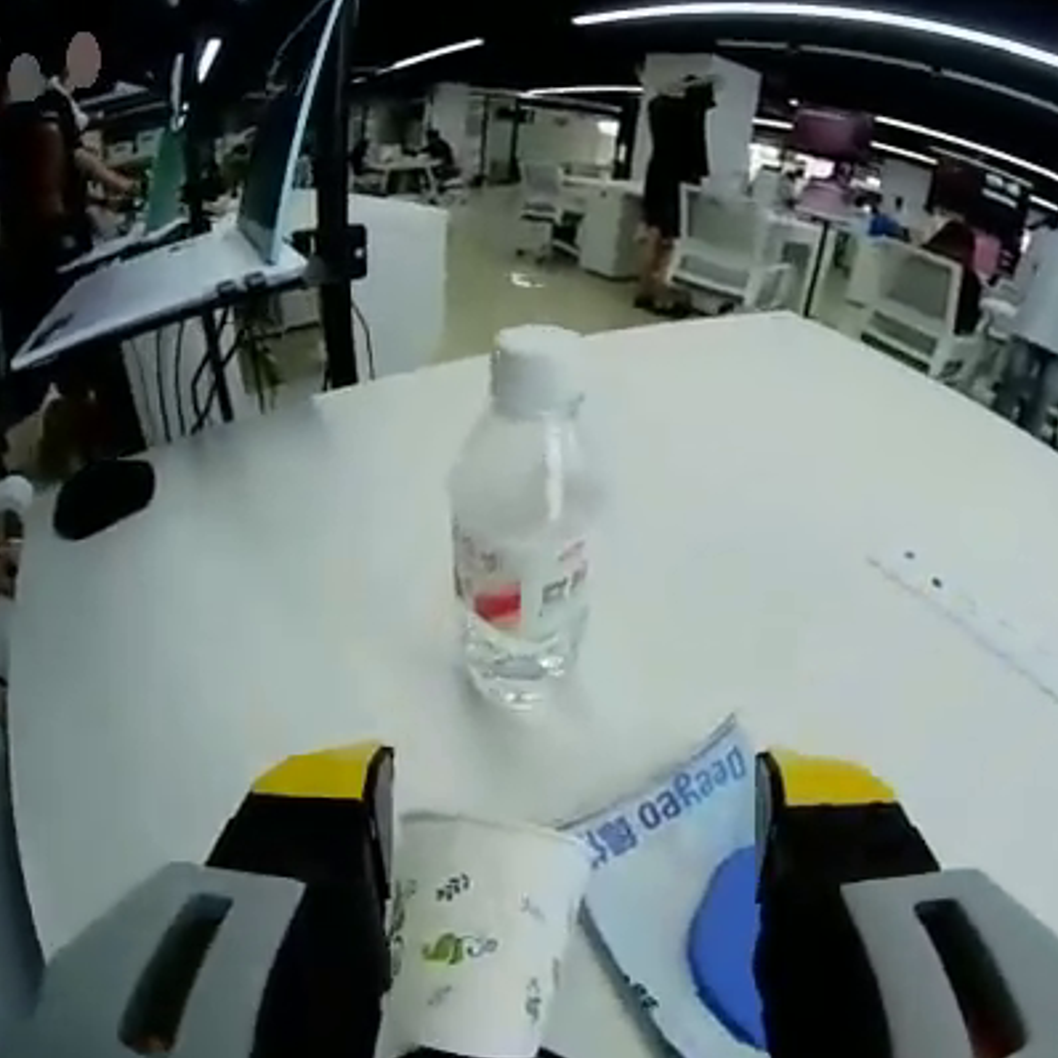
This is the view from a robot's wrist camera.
The depth of the thin white strip at column 463, row 46 is 407.7 cm.
The physical width of the bottle at column 522, row 485 comes out to 5.2 cm.
Seen from the camera, of the monitor at column 296, row 73 and the bottle at column 522, row 485 the further one is the monitor.
